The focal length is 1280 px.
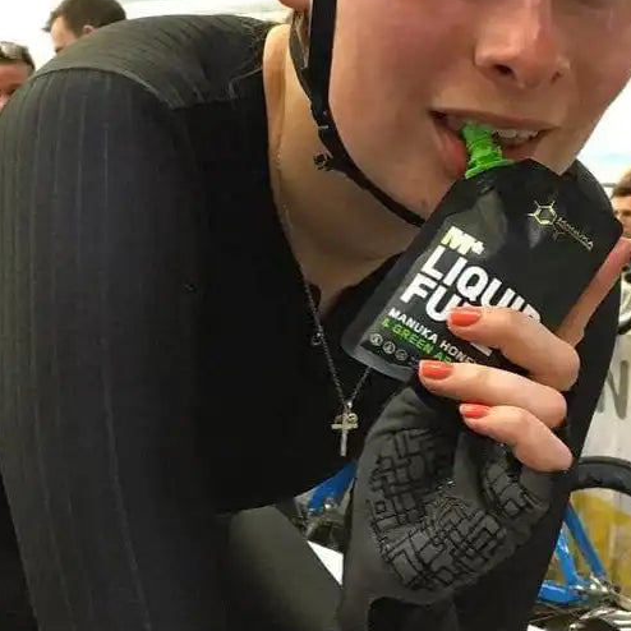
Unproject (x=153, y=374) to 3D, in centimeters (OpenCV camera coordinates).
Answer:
(-10, 4, 77)

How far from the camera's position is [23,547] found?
0.77 metres

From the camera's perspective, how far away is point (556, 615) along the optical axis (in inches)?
125

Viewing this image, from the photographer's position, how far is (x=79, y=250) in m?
0.76

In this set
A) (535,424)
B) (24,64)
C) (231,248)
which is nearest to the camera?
(535,424)

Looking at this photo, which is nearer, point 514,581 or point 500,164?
point 500,164

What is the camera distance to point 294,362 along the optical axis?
38.0 inches

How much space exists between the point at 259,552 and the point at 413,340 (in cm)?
61

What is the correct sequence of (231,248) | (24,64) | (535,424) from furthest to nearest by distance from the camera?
(24,64) → (231,248) → (535,424)

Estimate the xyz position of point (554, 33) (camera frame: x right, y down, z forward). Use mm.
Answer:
(144, -169, 764)

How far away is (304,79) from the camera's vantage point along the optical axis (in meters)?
0.86

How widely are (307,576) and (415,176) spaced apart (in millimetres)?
617

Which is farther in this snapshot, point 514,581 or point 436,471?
point 514,581

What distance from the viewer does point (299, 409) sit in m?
0.99

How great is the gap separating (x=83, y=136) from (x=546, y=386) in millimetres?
318

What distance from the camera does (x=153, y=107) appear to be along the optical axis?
0.82 meters

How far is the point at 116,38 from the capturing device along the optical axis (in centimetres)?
89

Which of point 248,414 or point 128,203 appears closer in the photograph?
point 128,203

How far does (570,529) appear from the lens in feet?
10.8

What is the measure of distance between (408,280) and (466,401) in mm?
77

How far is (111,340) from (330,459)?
342 mm

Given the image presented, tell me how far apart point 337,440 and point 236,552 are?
29cm

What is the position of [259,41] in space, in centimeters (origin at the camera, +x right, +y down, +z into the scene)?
(-4, -21, 99)
